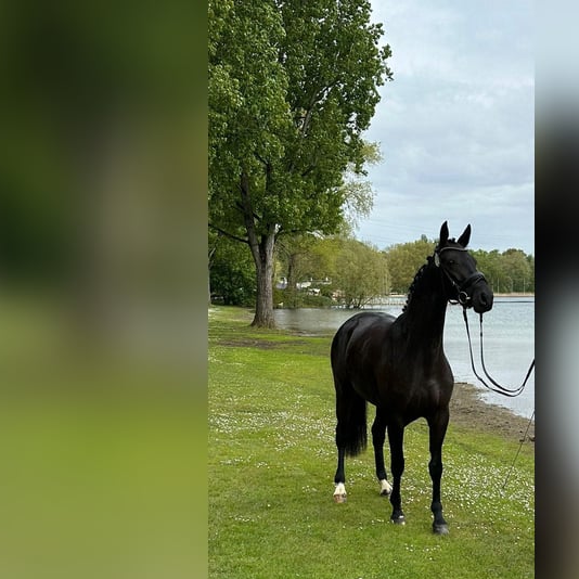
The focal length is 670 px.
Measured from the camera, the black horse at (404, 370) is 453 centimetres away.
